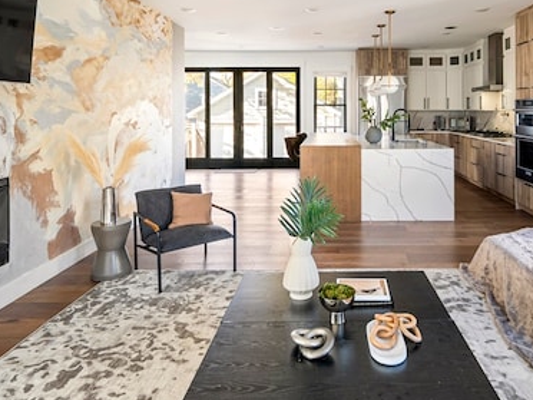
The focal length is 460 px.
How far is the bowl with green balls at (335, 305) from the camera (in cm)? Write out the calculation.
Edges: (335, 282), (335, 324)
Physical size ≈ 18.7 cm
Size in pixels = 324 - 282 = 42 px
Distance from the camera = focal length × physical size / size in pixels = 460 × 18.7 / 42 = 204.8 cm
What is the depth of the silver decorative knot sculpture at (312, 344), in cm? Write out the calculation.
Edges: (290, 337), (334, 337)
Physical size ≈ 17.4 cm
Size in pixels = 334 - 290 = 44 px
Distance from the camera = focal length × physical size / size in pixels = 460 × 17.4 / 44 = 181.9 cm
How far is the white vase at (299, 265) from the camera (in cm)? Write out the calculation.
Edges: (306, 239), (299, 300)
Physical size ≈ 30.5 cm
Size in pixels = √((306 - 299)² + (300 - 239)²) = 61 px
Distance from the camera = focal length × physical size / size in pixels = 460 × 30.5 / 61 = 230.0 cm
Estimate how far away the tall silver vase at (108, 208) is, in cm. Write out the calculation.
Edges: (109, 186), (109, 225)
Physical size ≈ 31.5 cm
Size in pixels = 225 - 186 = 39 px
Distance from the camera = focal length × physical size / size in pixels = 460 × 31.5 / 39 = 371.5 cm
